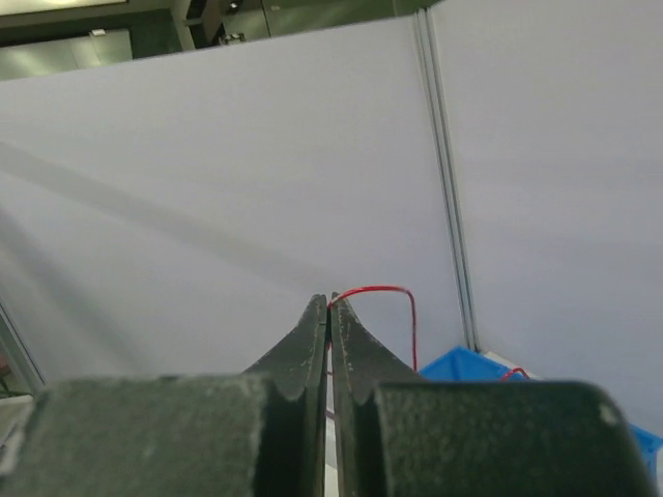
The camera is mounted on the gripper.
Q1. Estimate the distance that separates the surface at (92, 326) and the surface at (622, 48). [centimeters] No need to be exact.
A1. Roughly 105 centimetres

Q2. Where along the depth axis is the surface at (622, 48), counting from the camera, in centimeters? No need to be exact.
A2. Roughly 63 centimetres

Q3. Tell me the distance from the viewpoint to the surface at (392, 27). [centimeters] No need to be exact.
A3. Roughly 93 centimetres

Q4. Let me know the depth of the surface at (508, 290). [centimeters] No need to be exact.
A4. Roughly 104 centimetres

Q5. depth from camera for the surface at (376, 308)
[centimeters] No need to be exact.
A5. Roughly 107 centimetres

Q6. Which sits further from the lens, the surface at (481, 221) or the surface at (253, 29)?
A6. The surface at (253, 29)

